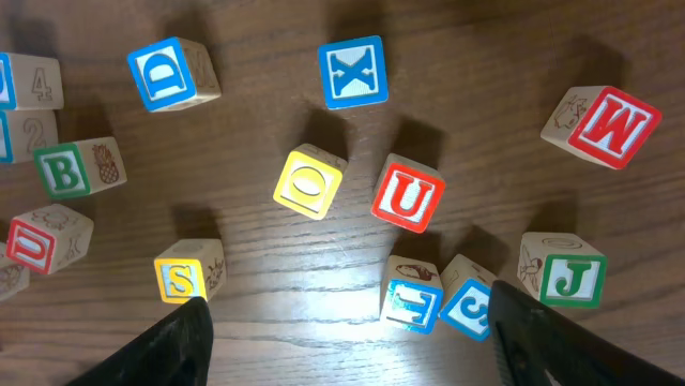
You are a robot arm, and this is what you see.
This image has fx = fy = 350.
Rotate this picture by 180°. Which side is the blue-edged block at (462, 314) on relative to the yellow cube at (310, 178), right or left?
left
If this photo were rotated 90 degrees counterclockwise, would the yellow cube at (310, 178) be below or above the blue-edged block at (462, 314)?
below
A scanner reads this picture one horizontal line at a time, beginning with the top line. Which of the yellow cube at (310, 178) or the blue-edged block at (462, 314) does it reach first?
the yellow cube
